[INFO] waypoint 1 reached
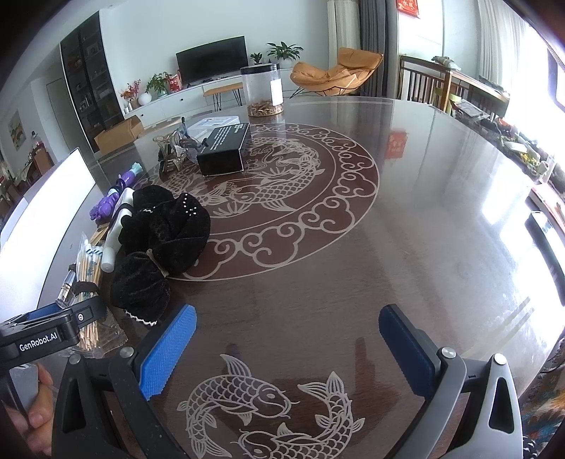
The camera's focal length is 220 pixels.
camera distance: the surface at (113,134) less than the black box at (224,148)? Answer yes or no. No
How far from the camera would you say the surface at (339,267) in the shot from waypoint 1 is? 6.3in
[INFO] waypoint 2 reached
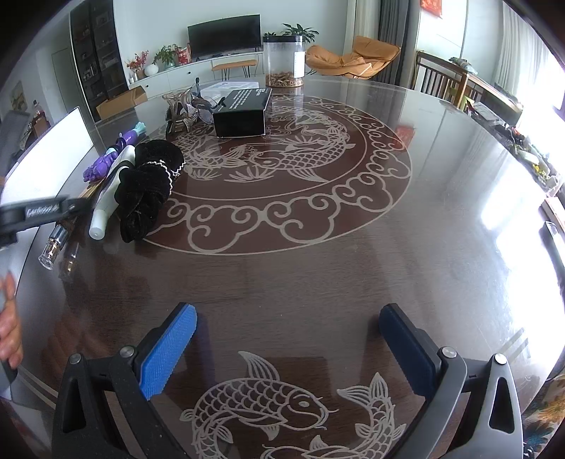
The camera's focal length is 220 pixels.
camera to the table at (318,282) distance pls 4.8in
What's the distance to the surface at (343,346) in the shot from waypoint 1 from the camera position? 4.8in
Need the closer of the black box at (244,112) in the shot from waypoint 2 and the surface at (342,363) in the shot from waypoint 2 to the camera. The surface at (342,363) in the shot from waypoint 2
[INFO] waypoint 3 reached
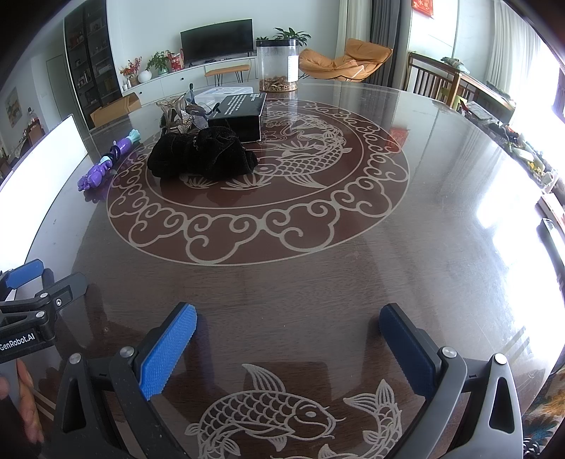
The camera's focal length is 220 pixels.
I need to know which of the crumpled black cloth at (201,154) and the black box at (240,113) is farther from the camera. The black box
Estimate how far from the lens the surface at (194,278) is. 4.9in
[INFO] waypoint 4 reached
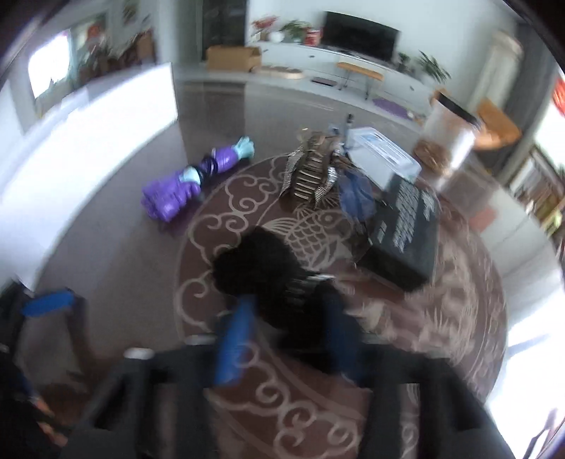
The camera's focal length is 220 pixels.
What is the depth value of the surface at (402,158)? 7.9in
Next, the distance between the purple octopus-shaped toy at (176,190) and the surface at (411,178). 8.8in
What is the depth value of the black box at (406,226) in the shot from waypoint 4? 5.6in
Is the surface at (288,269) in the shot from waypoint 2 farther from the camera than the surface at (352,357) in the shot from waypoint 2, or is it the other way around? The surface at (288,269) in the shot from waypoint 2
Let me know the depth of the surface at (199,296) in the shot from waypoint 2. 4.6in
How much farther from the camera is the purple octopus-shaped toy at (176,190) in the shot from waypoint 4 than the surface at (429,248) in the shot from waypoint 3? 1.0in
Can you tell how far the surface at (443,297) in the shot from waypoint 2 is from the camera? 4.4in
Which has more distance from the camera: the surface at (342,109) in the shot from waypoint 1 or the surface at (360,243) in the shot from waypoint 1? The surface at (342,109) in the shot from waypoint 1
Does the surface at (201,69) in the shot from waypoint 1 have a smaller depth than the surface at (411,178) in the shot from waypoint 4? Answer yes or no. No
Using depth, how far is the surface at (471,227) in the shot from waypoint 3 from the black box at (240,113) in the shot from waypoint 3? 10.1in
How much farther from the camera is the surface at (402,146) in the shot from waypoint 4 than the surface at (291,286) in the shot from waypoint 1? 5.0in
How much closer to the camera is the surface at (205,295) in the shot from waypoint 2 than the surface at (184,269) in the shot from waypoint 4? 1.1in
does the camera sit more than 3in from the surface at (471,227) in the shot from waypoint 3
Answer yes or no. Yes
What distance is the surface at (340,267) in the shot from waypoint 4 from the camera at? 6.2in
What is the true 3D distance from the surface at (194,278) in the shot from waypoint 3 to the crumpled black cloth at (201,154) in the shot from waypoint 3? 4.1in
